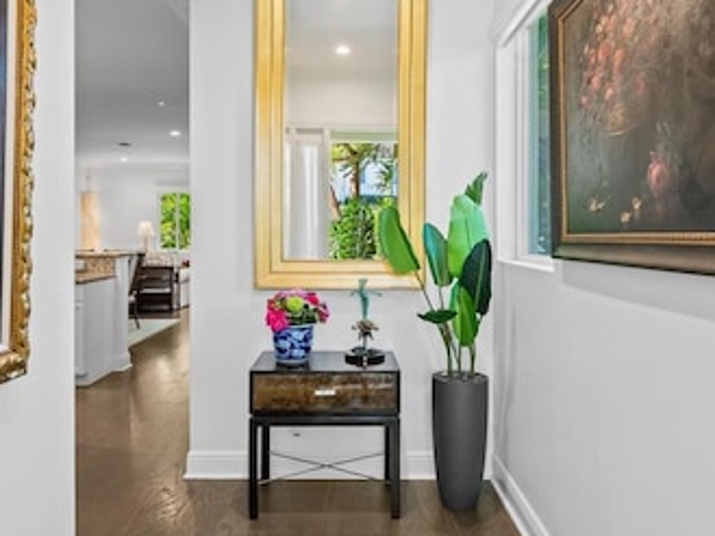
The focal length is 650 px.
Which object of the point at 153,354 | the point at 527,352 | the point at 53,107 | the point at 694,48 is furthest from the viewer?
the point at 153,354

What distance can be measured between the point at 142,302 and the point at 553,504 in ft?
30.8

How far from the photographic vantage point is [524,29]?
2.91 metres

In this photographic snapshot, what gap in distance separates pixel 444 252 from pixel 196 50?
5.10 ft

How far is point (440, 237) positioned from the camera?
9.34ft

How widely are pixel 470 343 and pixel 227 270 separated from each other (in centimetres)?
123

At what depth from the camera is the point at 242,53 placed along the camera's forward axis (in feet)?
10.3

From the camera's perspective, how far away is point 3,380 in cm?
131

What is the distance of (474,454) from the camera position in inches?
109

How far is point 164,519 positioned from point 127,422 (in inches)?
66.7

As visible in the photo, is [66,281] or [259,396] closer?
[66,281]

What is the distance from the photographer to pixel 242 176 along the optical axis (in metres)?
3.19

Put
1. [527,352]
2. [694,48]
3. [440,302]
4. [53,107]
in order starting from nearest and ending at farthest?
[694,48] → [53,107] → [527,352] → [440,302]

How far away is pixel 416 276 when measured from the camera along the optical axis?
3181mm

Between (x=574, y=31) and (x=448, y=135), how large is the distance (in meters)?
1.26

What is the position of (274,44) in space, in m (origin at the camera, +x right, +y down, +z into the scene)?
(-0.40, -1.10, 3.14)

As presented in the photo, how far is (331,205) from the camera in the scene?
3.28 meters

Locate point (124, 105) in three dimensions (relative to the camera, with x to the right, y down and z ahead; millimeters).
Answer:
(-2897, -2039, 8039)

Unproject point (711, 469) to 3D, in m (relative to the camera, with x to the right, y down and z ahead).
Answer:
(0.69, 0.39, 1.29)

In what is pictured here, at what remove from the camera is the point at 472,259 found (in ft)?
8.78

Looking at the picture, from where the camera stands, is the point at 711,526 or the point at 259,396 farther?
the point at 259,396

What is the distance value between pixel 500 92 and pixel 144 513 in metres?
2.50

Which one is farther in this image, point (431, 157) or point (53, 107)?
point (431, 157)
